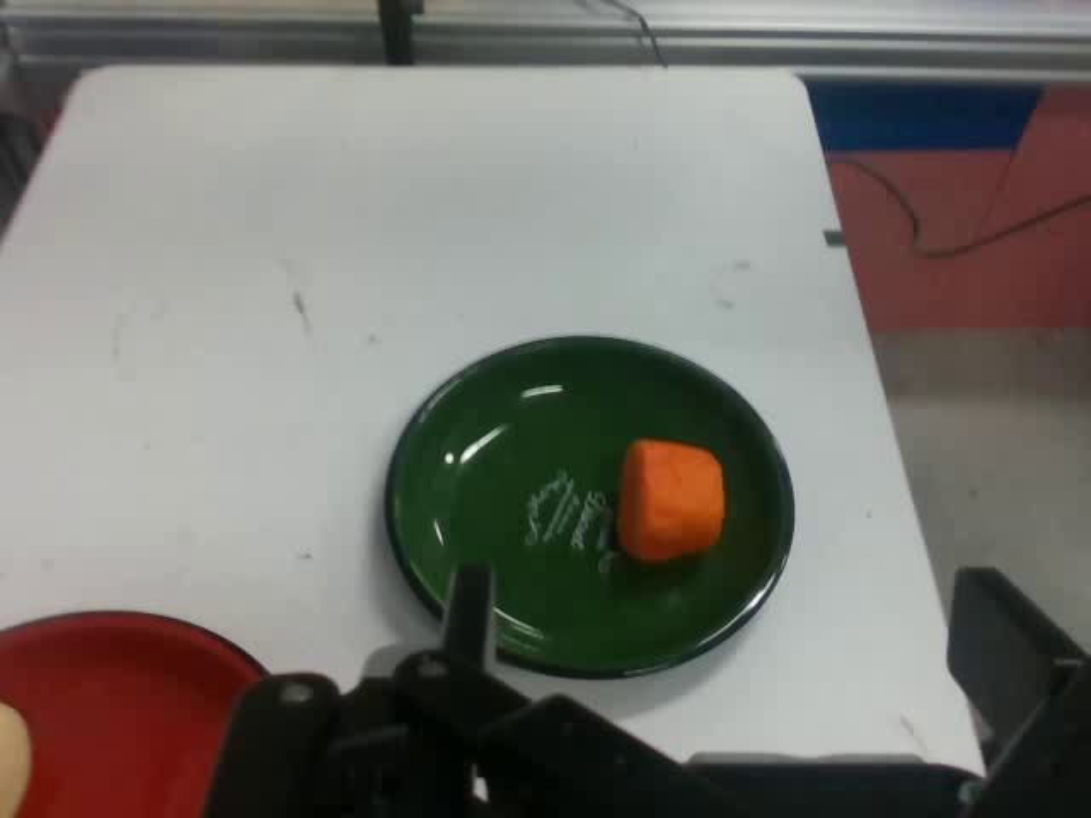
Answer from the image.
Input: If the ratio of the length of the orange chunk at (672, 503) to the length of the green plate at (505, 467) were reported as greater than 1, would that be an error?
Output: yes
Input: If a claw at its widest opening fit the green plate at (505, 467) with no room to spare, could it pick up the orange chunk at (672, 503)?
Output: yes
